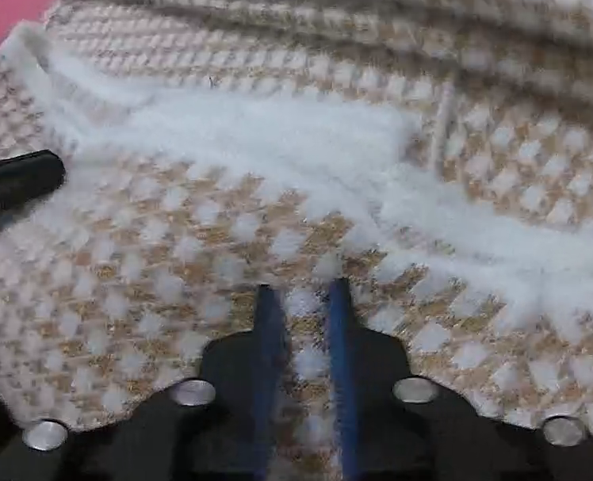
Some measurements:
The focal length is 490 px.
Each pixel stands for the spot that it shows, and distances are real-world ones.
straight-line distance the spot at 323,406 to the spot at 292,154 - 7.9 cm.
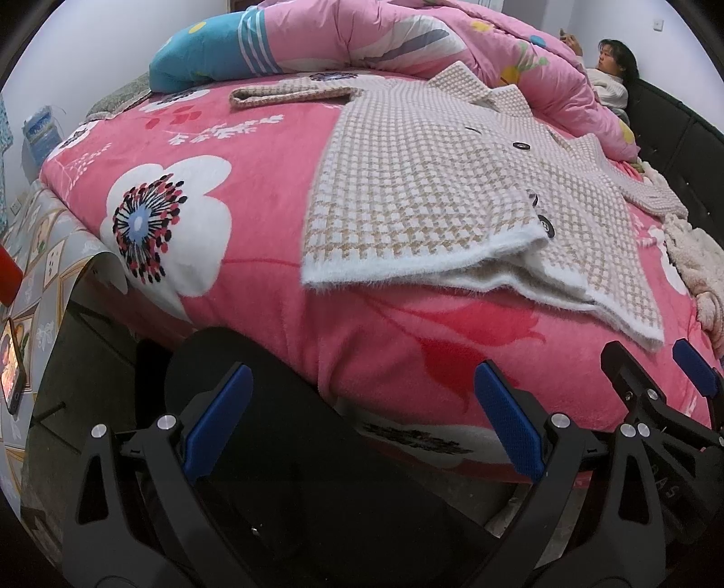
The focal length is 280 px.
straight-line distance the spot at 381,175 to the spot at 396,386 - 19.5 cm.
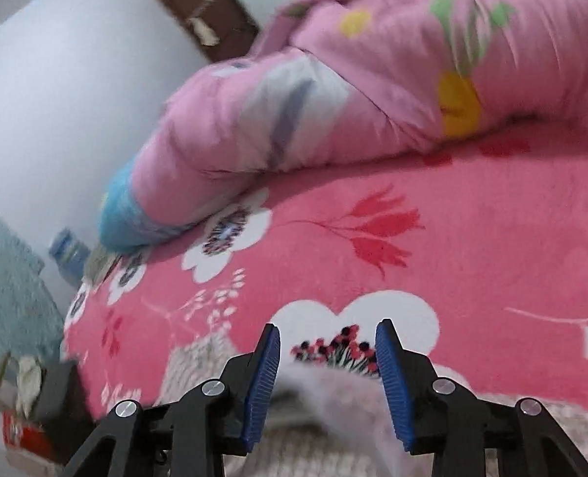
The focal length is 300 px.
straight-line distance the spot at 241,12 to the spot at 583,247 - 273.1 cm.
